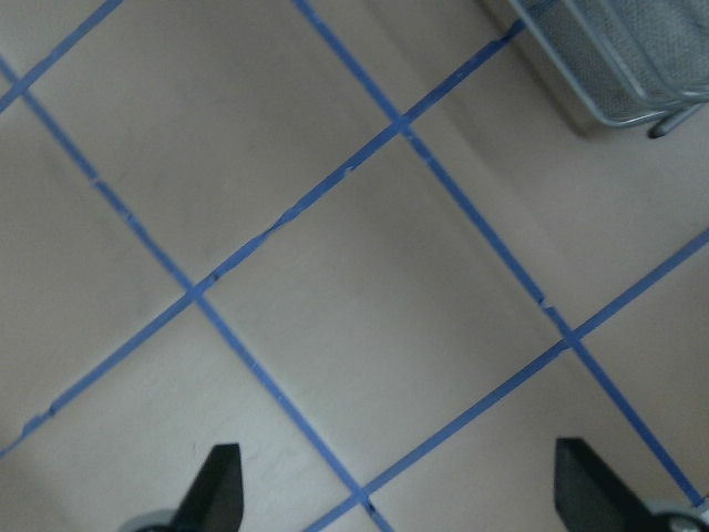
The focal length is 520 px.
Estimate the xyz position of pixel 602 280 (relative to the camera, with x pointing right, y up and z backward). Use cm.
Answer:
(21.2, -1.3, -44.6)

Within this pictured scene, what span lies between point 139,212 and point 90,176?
5.3cm

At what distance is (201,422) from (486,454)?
26.1 centimetres

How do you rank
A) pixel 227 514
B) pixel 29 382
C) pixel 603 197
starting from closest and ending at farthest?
1. pixel 227 514
2. pixel 603 197
3. pixel 29 382

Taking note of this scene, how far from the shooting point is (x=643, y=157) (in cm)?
43.6

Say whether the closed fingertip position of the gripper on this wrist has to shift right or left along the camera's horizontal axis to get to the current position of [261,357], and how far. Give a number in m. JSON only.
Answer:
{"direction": "left", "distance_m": 0.097}

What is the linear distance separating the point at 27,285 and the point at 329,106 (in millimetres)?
317

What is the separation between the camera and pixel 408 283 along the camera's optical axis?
45.3 cm

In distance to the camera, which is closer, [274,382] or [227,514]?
[227,514]

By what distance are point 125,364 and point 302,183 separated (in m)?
0.23

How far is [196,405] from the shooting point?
471 mm

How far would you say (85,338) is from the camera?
46.9cm

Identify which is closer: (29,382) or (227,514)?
(227,514)

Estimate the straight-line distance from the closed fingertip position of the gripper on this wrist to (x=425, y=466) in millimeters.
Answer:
335

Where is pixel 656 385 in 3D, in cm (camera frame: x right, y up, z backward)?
(26.4, -10.5, -45.2)

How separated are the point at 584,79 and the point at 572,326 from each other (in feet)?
0.68

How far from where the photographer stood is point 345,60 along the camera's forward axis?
1.440ft

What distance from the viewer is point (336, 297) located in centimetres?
45.7

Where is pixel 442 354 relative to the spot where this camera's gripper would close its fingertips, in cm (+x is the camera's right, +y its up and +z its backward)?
(6.4, -2.0, -29.7)

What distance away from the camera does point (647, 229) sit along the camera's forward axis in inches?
17.36

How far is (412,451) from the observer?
0.47 m

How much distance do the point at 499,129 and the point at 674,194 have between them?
0.522 feet

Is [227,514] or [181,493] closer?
[227,514]

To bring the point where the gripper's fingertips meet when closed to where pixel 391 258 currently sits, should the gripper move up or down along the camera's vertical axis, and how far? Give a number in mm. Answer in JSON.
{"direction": "up", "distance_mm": 64}

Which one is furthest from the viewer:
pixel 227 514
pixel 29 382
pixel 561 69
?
pixel 29 382

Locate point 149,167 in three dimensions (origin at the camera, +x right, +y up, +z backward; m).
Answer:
(-0.183, 0.086, -0.454)

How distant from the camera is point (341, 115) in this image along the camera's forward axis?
0.44 metres
